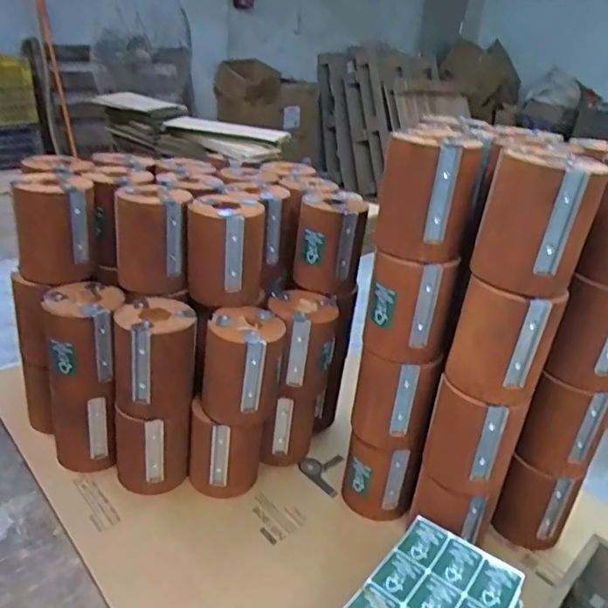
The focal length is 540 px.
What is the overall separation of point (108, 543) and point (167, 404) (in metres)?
0.146

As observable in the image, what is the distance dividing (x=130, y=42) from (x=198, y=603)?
252.7 cm

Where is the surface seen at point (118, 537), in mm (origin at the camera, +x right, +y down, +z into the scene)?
(-186, 234, 536)

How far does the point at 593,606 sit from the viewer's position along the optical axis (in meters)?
0.509

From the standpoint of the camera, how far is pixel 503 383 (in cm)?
45.0

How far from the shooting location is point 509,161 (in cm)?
40.7

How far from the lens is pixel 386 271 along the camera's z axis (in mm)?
495

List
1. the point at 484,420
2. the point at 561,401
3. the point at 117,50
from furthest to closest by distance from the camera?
the point at 117,50 → the point at 561,401 → the point at 484,420

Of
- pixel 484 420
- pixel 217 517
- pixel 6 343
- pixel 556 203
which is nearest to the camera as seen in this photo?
pixel 556 203

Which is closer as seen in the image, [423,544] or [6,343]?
[423,544]

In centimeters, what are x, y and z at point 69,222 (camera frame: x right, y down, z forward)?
(-24.9, -8.7, 56.8)

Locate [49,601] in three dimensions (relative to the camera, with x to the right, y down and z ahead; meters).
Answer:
(-0.228, 0.266, 0.479)

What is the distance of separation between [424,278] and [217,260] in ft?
0.689

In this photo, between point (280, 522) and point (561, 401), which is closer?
point (561, 401)

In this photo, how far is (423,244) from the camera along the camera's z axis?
1.526 feet

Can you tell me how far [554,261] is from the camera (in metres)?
0.411

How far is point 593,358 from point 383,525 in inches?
10.91

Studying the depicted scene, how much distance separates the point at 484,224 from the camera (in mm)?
441

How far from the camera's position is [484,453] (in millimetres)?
480

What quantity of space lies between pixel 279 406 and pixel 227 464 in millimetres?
88

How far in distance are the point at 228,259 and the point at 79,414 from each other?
23.3 centimetres

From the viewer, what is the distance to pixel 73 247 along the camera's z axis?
22.31 inches
